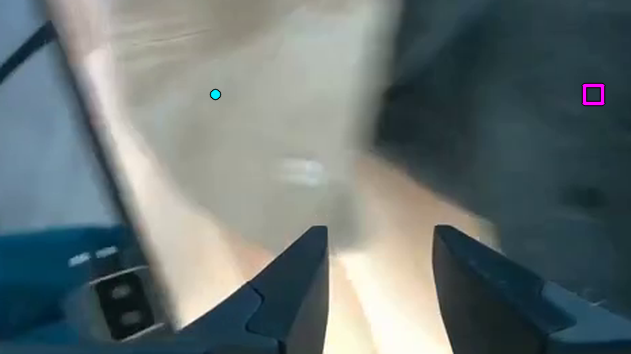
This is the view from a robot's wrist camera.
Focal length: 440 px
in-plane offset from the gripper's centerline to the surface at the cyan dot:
left by 97 mm, up by 6 mm
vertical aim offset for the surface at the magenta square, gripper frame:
up by 21 mm
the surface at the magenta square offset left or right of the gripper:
right by 101 mm
